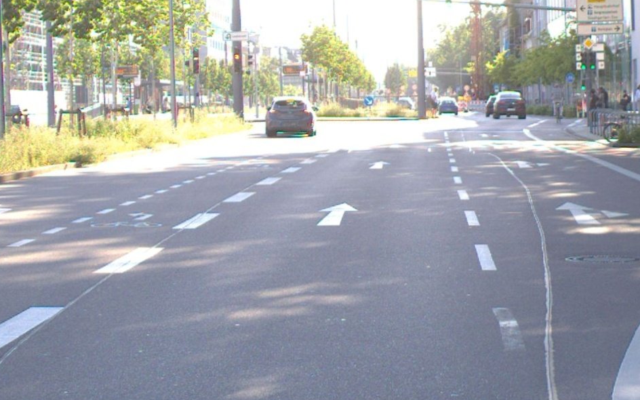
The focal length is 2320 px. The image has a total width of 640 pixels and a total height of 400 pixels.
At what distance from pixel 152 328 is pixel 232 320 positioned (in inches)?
28.6

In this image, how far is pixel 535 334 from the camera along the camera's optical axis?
14.8 metres

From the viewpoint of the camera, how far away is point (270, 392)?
12149 millimetres

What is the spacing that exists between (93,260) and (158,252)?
1.00 m

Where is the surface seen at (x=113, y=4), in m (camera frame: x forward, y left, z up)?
(56.46, 5.01, 4.72)

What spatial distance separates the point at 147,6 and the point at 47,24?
1969 cm

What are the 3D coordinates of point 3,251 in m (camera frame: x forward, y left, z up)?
(22.58, 3.06, -0.50)

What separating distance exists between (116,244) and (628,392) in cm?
1202

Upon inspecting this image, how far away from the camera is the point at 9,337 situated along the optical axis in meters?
14.9

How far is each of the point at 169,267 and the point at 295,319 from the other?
4.66 m

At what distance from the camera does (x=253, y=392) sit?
1223cm

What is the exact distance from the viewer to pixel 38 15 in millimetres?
46789

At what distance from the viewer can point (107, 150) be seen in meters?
47.5

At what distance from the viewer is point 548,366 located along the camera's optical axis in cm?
1319

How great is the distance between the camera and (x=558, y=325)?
1561 cm

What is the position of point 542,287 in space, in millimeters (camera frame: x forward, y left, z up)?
(18277, -1744, -682)

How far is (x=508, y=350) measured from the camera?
1396 cm
